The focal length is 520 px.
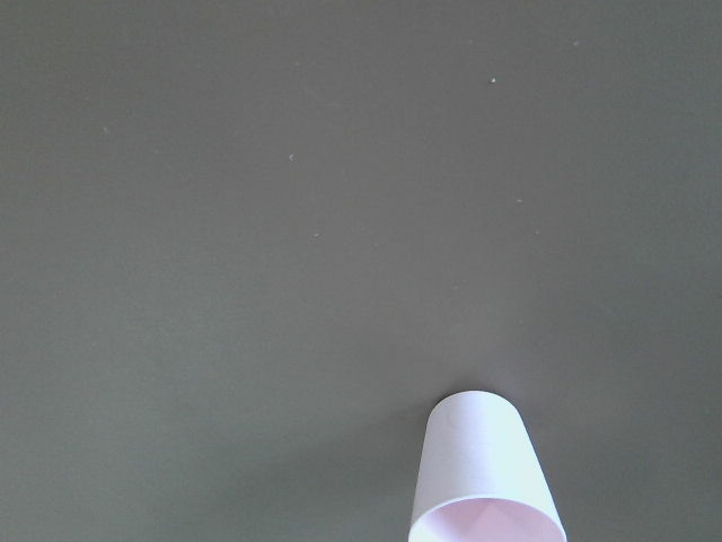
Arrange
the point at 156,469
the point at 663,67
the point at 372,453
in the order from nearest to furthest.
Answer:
the point at 663,67 → the point at 372,453 → the point at 156,469

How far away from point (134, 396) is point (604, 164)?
320 mm

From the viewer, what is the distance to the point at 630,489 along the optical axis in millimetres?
348

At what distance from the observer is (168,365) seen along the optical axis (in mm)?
339

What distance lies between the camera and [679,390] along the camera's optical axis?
305 millimetres

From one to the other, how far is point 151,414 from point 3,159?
18.5cm

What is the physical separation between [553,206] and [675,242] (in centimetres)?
6.5

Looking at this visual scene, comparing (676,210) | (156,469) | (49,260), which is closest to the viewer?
(676,210)

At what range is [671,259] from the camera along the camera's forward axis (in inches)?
10.50

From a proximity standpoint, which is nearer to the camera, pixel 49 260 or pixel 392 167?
pixel 392 167

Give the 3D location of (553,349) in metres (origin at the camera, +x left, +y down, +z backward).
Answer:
(-0.110, 0.043, -0.302)

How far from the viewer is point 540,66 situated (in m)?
0.230

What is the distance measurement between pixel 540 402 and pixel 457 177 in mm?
154

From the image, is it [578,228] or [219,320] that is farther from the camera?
[219,320]

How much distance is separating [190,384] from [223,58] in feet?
0.678

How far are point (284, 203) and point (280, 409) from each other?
0.479 feet

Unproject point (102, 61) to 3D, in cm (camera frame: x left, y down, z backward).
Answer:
(12.4, -10.2, -25.0)

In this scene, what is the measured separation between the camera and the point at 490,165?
25.4cm

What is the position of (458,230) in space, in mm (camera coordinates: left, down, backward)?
(-50, -22, -272)

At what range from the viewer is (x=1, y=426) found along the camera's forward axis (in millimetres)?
387

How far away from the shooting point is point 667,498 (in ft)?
1.145

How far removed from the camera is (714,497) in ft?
1.128

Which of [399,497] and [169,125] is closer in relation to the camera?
[169,125]
